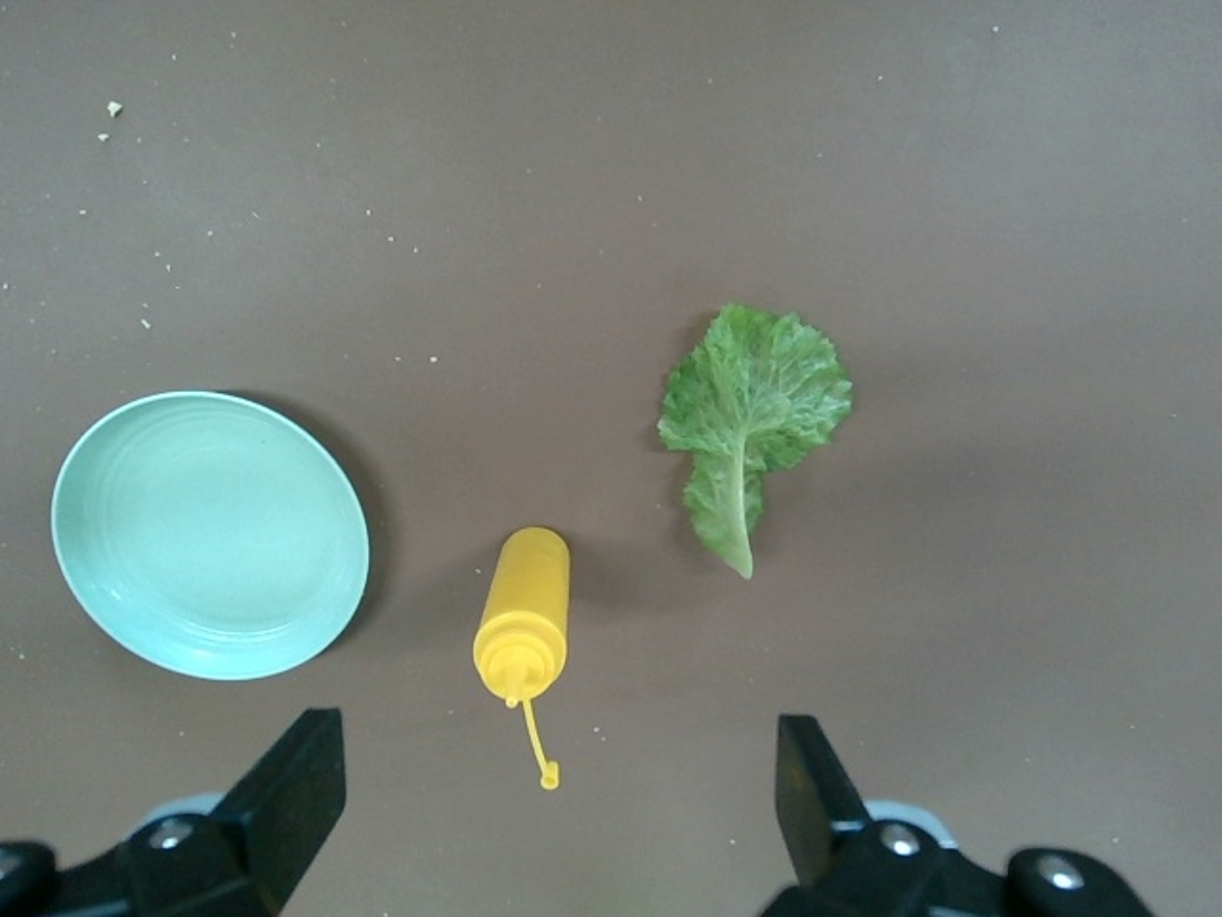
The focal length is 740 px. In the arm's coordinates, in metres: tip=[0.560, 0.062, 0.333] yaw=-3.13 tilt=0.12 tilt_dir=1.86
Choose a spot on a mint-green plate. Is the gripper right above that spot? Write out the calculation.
Mint-green plate: at (210, 533)
Spot straight below the gripper: (577, 435)
Offset right in the image: about -0.247 m
Offset up in the image: about -0.061 m
Image right, in the arm's axes = (cos(yaw), sin(yaw)) = (cos(-3.13), sin(-3.13)) = (-1.000, -0.012)
Image up, in the arm's axes = (-sin(yaw), cos(yaw)) = (0.012, -1.000)
Move = offset right * image right + offset up * image up = -0.247 * (-1.000, -0.012) + (-0.061) * (0.012, -1.000) = (0.246, 0.064) m
New position = tip + move = (0.560, 0.062) + (0.246, 0.064) = (0.806, 0.126) m
Length of the move = sqrt(0.246^2 + 0.064^2) = 0.254 m
Lined up (within 0.02 m)? 0.254 >= 0.02, so no
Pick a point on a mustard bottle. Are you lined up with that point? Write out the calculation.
Mustard bottle: at (524, 625)
Spot straight below the gripper: (577, 435)
Offset right in the image: about -0.027 m
Offset up in the image: about -0.068 m
Image right, in the arm's axes = (cos(yaw), sin(yaw)) = (cos(-3.13), sin(-3.13)) = (-1.000, -0.012)
Image up, in the arm's axes = (-sin(yaw), cos(yaw)) = (0.012, -1.000)
Move = offset right * image right + offset up * image up = -0.027 * (-1.000, -0.012) + (-0.068) * (0.012, -1.000) = (0.026, 0.068) m
New position = tip + move = (0.560, 0.062) + (0.026, 0.068) = (0.586, 0.130) m
Length of the move = sqrt(0.026^2 + 0.068^2) = 0.073 m
Lined up (within 0.02 m)? 0.073 >= 0.02, so no
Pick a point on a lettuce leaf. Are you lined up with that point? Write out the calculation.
Lettuce leaf: at (757, 396)
Spot straight below the gripper: (577, 435)
Offset right in the image: about 0.114 m
Offset up in the image: about 0.027 m
Image right, in the arm's axes = (cos(yaw), sin(yaw)) = (cos(-3.13), sin(-3.13)) = (-1.000, -0.012)
Image up, in the arm's axes = (-sin(yaw), cos(yaw)) = (0.012, -1.000)
Move = offset right * image right + offset up * image up = 0.114 * (-1.000, -0.012) + 0.027 * (0.012, -1.000) = (-0.114, -0.028) m
New position = tip + move = (0.560, 0.062) + (-0.114, -0.028) = (0.446, 0.034) m
Length of the move = sqrt((-0.114)^2 + (-0.028)^2) = 0.117 m
Lined up (within 0.02 m)? 0.117 >= 0.02, so no
